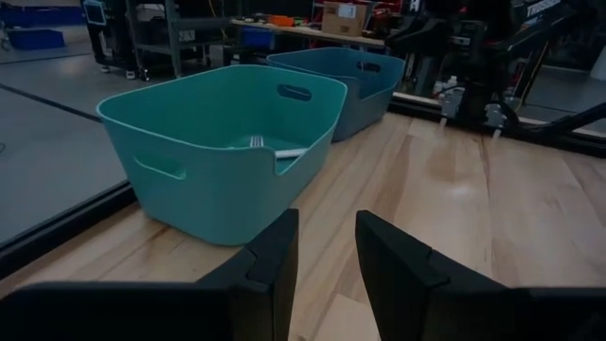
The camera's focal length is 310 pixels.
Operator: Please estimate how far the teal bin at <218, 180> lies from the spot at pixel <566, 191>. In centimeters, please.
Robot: 51.5
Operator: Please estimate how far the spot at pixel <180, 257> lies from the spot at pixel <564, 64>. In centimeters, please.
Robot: 638.0
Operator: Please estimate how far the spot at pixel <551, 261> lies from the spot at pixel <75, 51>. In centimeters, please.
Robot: 596.2
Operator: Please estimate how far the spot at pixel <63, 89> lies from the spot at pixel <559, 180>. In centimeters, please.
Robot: 403.4
